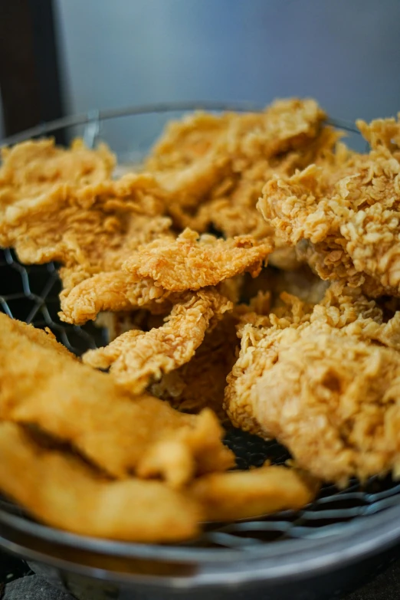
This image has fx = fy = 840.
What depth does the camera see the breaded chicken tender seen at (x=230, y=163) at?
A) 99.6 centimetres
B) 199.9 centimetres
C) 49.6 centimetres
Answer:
C) 49.6 centimetres
